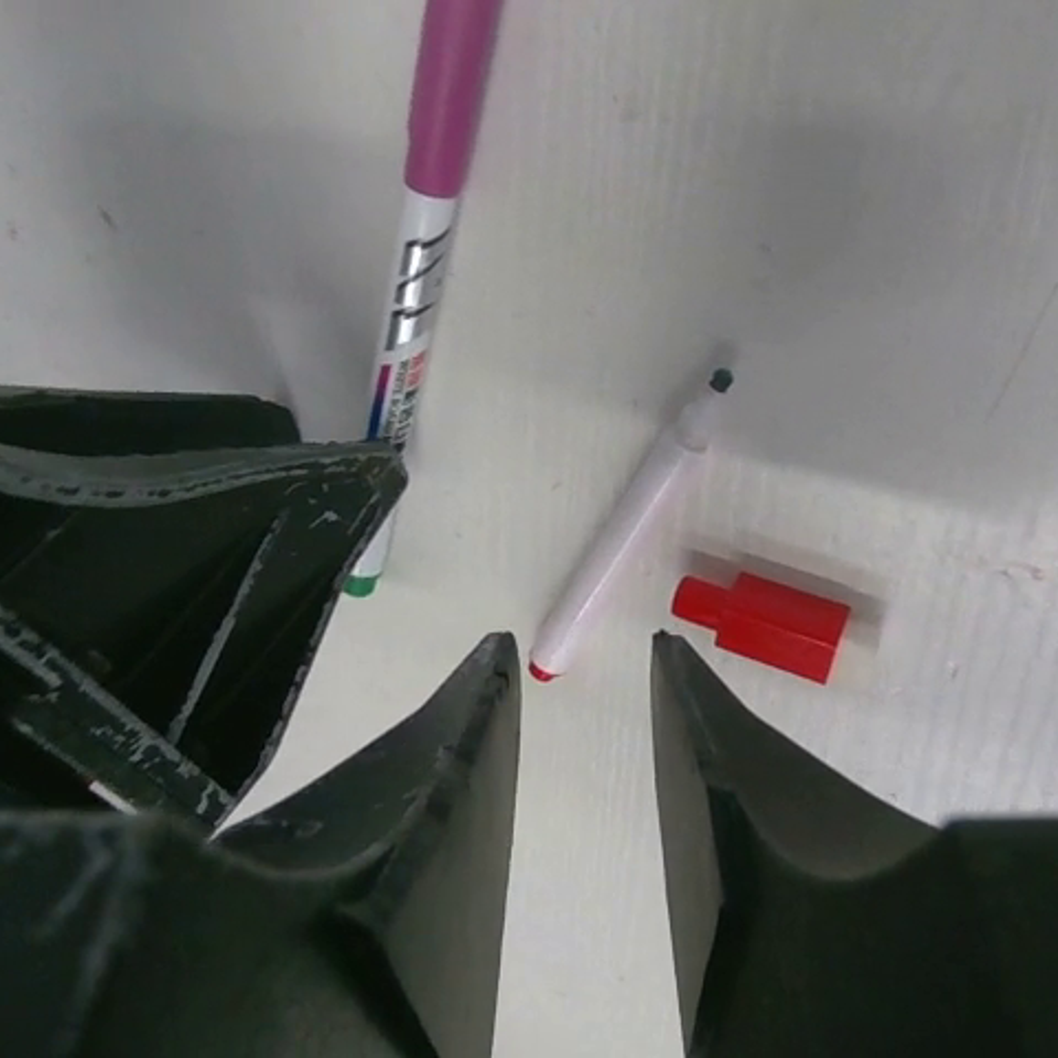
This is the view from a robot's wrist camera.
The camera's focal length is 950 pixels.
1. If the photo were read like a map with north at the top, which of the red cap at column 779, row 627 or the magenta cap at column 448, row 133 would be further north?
the magenta cap
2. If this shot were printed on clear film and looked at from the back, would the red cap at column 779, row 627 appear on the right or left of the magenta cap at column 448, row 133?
left
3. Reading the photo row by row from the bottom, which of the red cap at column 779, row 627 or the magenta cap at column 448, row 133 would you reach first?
the red cap
